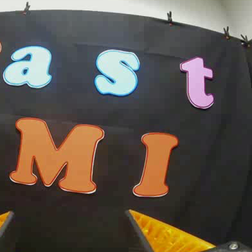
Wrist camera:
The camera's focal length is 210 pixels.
the spot at pixel (230, 189) range from camera: 0.90 meters
the spot at pixel (58, 212) depth from viewpoint: 0.78 meters
the spot at pixel (2, 165)/the spot at pixel (202, 142) farther from lens: the spot at pixel (202, 142)
camera-to-spot at pixel (66, 125) distance: 0.81 meters
